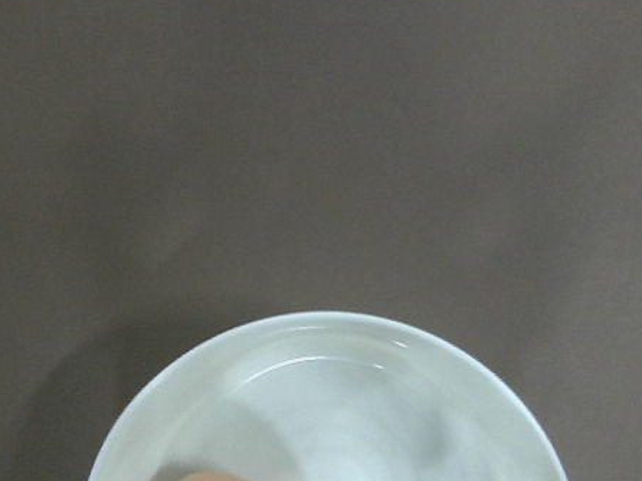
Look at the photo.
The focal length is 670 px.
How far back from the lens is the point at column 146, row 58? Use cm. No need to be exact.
21
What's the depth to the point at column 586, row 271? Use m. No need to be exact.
0.21
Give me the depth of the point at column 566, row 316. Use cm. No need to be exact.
21
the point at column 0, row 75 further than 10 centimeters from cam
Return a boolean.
true
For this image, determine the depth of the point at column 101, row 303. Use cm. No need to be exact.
21
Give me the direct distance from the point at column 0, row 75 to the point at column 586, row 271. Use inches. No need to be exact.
7
